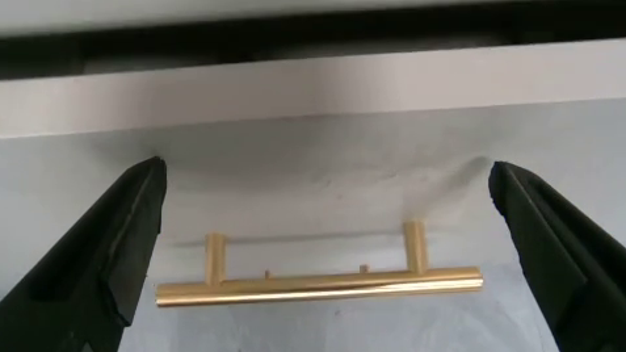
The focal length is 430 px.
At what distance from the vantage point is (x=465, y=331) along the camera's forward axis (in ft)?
1.971

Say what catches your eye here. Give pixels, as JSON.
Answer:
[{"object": "handle", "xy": [319, 285]}]

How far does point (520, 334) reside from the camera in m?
0.593

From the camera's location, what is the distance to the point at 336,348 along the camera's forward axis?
1.923 ft

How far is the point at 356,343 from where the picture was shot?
0.592 meters
